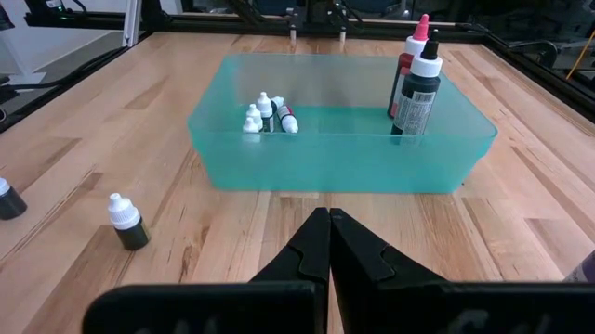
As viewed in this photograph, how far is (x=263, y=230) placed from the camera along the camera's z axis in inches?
9.59

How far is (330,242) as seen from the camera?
81 millimetres

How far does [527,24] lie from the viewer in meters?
3.124

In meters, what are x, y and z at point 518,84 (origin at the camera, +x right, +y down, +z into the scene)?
(0.355, -0.136, 0.488)

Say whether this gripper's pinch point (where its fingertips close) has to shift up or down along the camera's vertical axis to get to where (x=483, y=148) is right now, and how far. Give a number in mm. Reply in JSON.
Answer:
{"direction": "up", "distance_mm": 34}

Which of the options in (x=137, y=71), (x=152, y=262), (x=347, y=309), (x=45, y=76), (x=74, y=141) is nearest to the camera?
(x=347, y=309)

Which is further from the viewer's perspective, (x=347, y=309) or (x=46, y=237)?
(x=46, y=237)

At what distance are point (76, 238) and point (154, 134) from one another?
5.86 inches

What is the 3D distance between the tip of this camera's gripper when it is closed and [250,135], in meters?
0.143

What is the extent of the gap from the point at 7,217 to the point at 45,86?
0.886 ft

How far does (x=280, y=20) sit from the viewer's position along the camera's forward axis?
0.689 m

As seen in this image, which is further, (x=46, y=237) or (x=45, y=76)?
(x=45, y=76)

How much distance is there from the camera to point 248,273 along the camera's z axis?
0.701ft

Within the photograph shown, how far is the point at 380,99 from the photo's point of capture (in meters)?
0.401

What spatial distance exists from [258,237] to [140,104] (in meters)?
0.285

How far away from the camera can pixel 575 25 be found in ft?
10.025

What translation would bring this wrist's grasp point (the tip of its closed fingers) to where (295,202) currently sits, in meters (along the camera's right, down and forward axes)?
(-0.016, 0.013, 0.159)

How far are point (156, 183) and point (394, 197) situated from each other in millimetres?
223

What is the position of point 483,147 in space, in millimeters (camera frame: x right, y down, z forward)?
(147, -17, 240)

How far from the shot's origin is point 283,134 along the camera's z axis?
23.5 centimetres

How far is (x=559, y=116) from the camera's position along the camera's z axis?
40.7cm

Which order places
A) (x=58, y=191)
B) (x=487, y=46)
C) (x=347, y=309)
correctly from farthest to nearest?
1. (x=487, y=46)
2. (x=58, y=191)
3. (x=347, y=309)

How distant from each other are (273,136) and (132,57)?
456 mm

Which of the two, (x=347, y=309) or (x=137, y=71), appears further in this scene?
(x=137, y=71)

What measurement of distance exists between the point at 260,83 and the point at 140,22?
444 millimetres

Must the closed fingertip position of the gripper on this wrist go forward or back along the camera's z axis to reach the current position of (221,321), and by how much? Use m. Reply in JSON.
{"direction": "back", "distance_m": 0.074}

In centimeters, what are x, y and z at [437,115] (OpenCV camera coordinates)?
(15.5, -6.0, 34.1)
